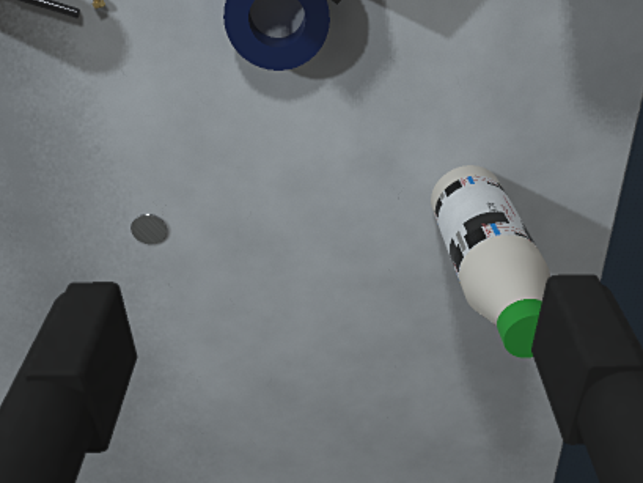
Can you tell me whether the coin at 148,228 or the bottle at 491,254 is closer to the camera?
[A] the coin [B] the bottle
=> [B]
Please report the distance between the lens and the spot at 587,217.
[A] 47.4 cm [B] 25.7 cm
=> [A]
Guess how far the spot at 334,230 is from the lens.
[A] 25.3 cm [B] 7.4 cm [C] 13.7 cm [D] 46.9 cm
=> [D]
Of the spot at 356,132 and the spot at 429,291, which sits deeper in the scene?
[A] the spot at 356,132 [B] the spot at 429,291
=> [B]
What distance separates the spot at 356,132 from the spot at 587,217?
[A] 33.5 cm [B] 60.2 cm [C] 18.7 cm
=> [C]
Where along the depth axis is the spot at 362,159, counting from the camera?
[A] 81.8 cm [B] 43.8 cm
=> [B]
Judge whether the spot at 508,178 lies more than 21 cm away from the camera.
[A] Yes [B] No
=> [A]
